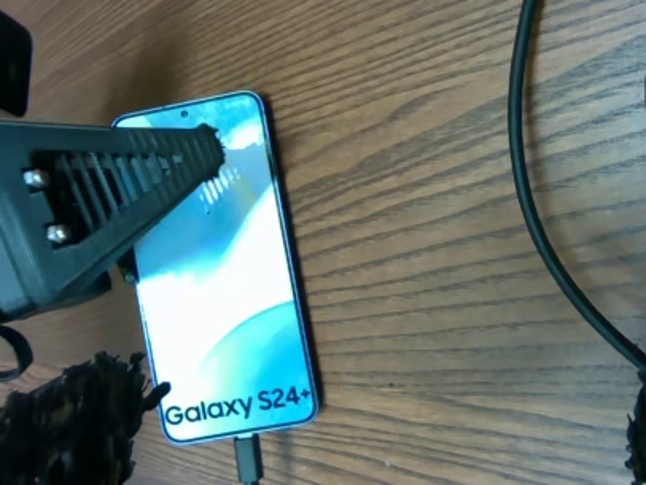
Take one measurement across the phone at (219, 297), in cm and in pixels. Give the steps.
True span ≈ 16.0 cm
Opposite edges: (187, 104), (243, 433)
Span in the image = √((243 - 187)² + (433 - 104)²) = 334 px
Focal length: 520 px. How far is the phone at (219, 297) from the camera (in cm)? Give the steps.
Depth = focal length · true span / span in the image = 520 · 16.0 / 334 = 24.9 cm
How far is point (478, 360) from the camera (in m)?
0.199
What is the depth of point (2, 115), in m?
0.224
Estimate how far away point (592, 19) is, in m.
0.167
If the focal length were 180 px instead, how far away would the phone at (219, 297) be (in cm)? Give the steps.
Depth = focal length · true span / span in the image = 180 · 16.0 / 334 = 8.6 cm
